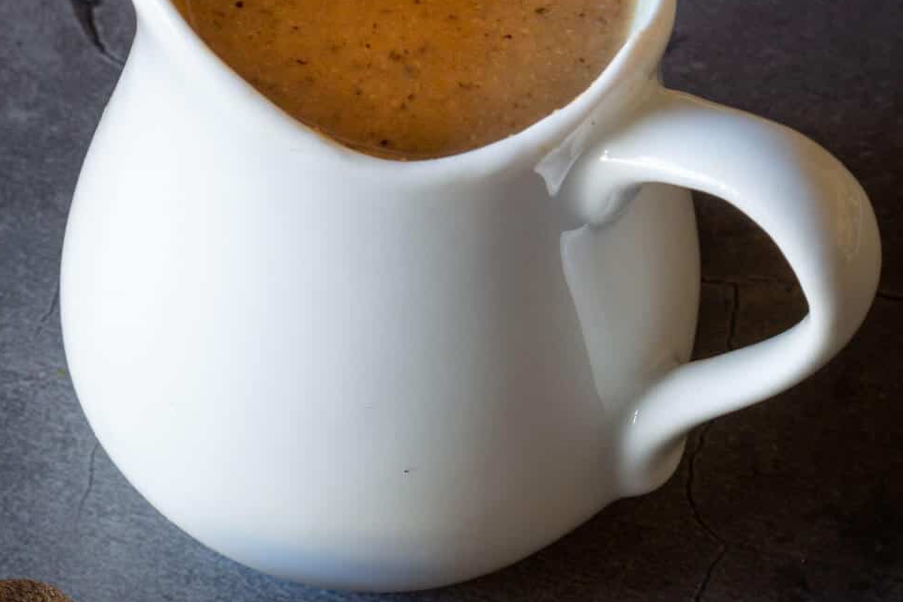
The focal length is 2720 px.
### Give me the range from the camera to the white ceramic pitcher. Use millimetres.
310

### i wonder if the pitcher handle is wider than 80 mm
No.

